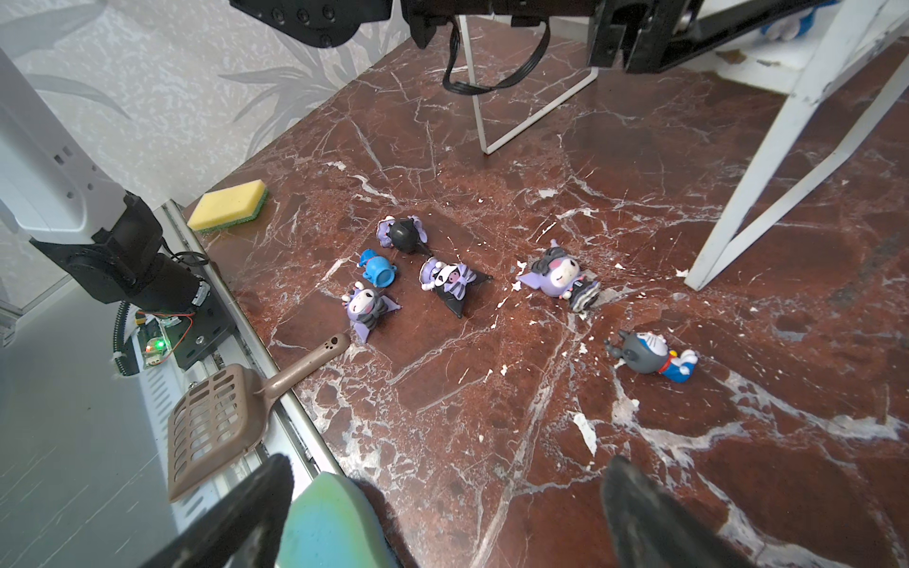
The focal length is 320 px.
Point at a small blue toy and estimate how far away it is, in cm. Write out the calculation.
Pixel: (380, 269)
Opposite edges: (360, 258), (393, 280)
Span in pixels = √((393 - 360)² + (280 - 258)²) = 40 px
Real span ≈ 4.5 cm
Distance = focal length × real span / span in pixels = 320 × 4.5 / 40 = 36.0 cm
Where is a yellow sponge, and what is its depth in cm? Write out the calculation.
Pixel: (231, 206)
Opposite edges: (190, 216), (265, 197)
Span in pixels = √((265 - 190)² + (216 - 197)²) = 77 px
Real span ≈ 12.7 cm
Distance = focal length × real span / span in pixels = 320 × 12.7 / 77 = 52.8 cm
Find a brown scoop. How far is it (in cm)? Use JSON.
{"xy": [219, 417], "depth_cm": 29.8}
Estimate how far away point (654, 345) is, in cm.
22.9
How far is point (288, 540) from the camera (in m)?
0.22
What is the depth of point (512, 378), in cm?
27.1
